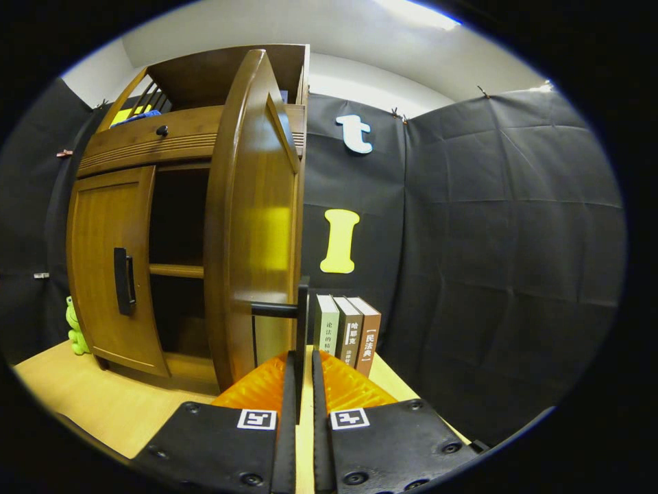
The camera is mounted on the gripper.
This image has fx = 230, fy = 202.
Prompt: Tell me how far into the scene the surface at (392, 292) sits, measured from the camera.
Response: I'd estimate 1.088 m.

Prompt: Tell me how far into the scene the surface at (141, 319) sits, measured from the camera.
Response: I'd estimate 0.286 m.

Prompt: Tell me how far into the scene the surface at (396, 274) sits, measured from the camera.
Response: I'd estimate 1.088 m.

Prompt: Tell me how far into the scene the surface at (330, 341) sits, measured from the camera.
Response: I'd estimate 0.472 m.

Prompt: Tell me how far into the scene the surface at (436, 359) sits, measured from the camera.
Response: I'd estimate 0.796 m.

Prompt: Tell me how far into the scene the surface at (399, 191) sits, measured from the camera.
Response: I'd estimate 1.068 m.

